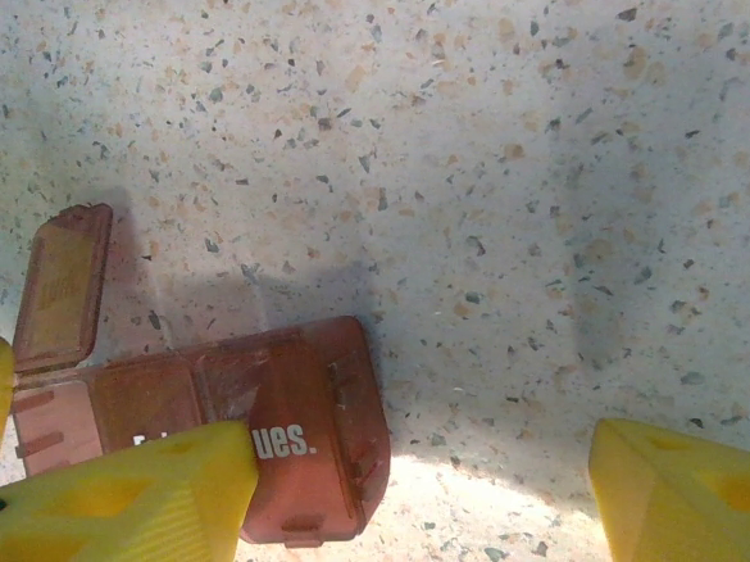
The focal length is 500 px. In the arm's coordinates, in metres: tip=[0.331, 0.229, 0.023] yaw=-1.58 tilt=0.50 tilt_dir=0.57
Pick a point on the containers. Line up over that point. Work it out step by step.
Containers: at (301, 427)
Spot straight below the gripper: (437, 420)
Offset right in the picture ≈ -0.020 m
Offset up in the picture ≈ 0.005 m
Picture right, in the arm's axes = (cos(yaw), sin(yaw)) = (cos(-1.58), sin(-1.58)) = (-0.009, -1.000)
Picture up, in the arm's axes = (-sin(yaw), cos(yaw)) = (1.000, -0.009)
Move = offset right × picture right + offset up × picture up = -0.020 × (-0.009, -1.000) + 0.005 × (1.000, -0.009) = (0.005, 0.020) m
Target = tip + move = (0.331, 0.229) + (0.005, 0.020) = (0.336, 0.249) m
Distance to move = √(0.005² + 0.020²) = 0.021 m
Lined up to begin with (within 0.02 m)? 0.021 ≥ 0.02, so no
